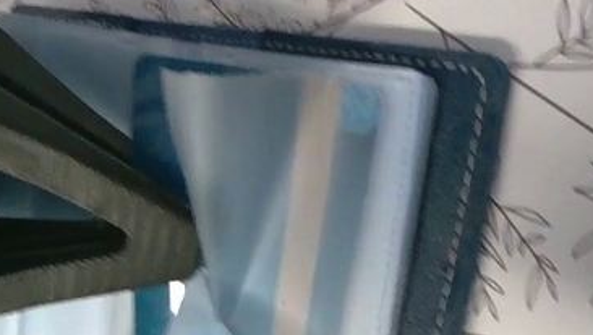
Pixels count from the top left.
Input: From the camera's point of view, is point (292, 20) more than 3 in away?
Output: yes
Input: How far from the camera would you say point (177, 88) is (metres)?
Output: 0.139 m
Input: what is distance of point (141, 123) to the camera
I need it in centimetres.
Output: 15.0 cm
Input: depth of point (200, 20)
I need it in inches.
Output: 6.8 in
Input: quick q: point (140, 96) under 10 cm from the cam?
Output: no
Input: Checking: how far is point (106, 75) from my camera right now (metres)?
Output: 0.178 m
